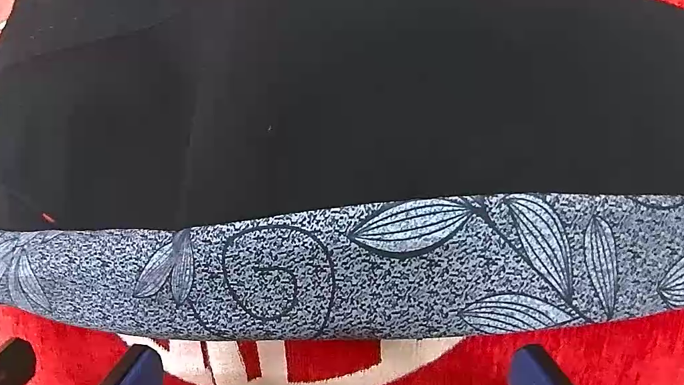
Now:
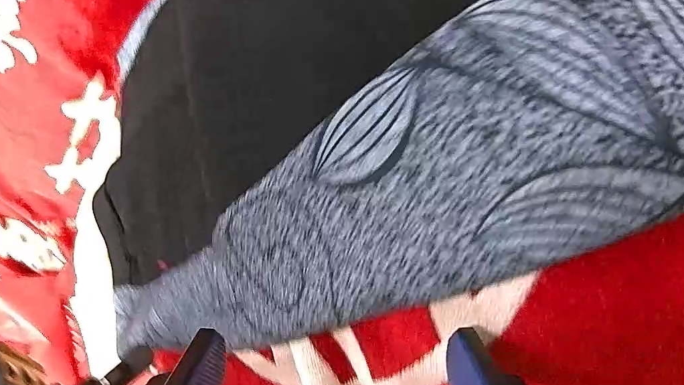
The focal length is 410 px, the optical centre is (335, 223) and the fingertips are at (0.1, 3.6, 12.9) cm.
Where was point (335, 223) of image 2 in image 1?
[351, 272]
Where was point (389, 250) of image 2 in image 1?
[396, 303]
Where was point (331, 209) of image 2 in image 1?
[353, 261]
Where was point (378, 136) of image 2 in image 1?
[421, 234]
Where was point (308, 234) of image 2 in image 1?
[318, 271]
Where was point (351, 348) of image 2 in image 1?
[271, 353]
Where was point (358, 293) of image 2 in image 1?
[353, 325]
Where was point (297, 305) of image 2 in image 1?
[277, 319]
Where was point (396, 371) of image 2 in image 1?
[322, 378]
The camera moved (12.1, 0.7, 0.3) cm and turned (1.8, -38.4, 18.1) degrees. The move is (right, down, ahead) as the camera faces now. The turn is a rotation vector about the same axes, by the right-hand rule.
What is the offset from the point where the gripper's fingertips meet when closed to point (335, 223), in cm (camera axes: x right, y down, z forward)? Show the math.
Same point in image 1: (351, 272)
Lens distortion: small
Without the rotation = (351, 272) rotated by (-1.8, 38.4, -18.1) degrees = (707, 239)
Parallax in x = 707 - 335 = 372 px
Pixels from centre = 707 - 335 = 372 px
Depth = (focal length * move right - pixels from centre * move ahead) / parallax = (410 * 12.1 - 372 * 0.3) / 372 = (4961 - 111.6) / 372 = 4849.4 / 372 = 13.0 cm
Right of the camera = (x - centre x) * depth / focal length = (335 - 335) * 13.0 / 410 = 0.0 cm
Down from the camera = (y - centre y) * depth / focal length = (223 - 223) * 13.0 / 410 = 0.0 cm
From the fingertips = (right, down, depth) - fingertips = (0.0, 0.0, 13.0) - (0.1, 3.6, 12.9) = (-0.1, -3.6, 0.1) cm
Between the fingers? no
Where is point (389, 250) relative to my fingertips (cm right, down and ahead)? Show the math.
Same point in image 1: (396, 303)
Lens distortion: small
Without the rotation = (396, 303) rotated by (-1.8, 38.4, -18.1) degrees = (812, 265)
Parallax in x = 812 - 389 = 423 px
Pixels from centre = 812 - 335 = 477 px
Depth = (focal length * move right - pixels from centre * move ahead) / parallax = (410 * 12.1 - 477 * 0.3) / 423 = (4961 - 143.1) / 423 = 4817.9 / 423 = 11.4 cm
Right of the camera = (x - centre x) * depth / focal length = (389 - 335) * 11.4 / 410 = 1.5 cm
Down from the camera = (y - centre y) * depth / focal length = (250 - 223) * 11.4 / 410 = 0.8 cm
From the fingertips = (right, down, depth) - fingertips = (1.5, 0.8, 11.4) - (0.1, 3.6, 12.9) = (1.4, -2.8, -1.5) cm
Between the fingers? no
